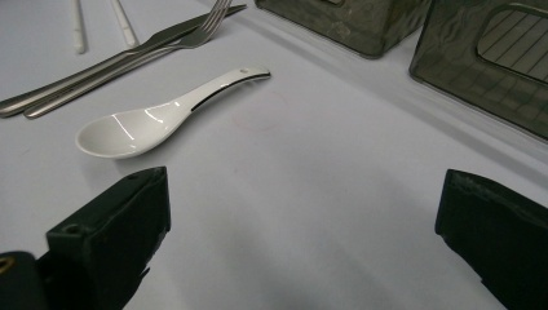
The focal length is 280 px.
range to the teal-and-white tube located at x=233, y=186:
not in view
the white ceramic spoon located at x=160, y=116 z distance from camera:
19 cm
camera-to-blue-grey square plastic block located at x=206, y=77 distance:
not found
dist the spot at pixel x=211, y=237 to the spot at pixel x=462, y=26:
18 cm
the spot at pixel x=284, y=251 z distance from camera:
14 cm
